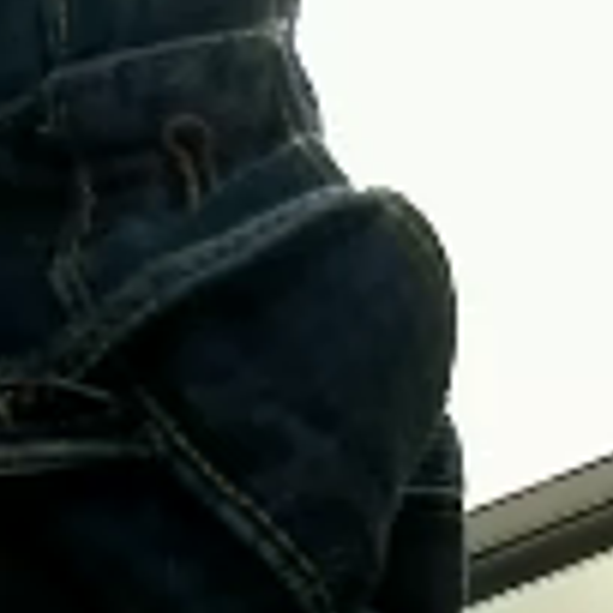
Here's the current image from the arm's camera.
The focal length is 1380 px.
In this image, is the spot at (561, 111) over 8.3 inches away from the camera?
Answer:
yes
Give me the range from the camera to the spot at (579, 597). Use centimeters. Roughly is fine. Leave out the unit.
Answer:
43
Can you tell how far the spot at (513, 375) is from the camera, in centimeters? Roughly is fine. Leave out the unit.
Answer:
41
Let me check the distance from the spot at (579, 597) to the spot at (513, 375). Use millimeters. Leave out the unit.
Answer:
80
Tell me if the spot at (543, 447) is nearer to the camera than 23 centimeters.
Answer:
no
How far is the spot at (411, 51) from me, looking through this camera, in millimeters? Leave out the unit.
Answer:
371
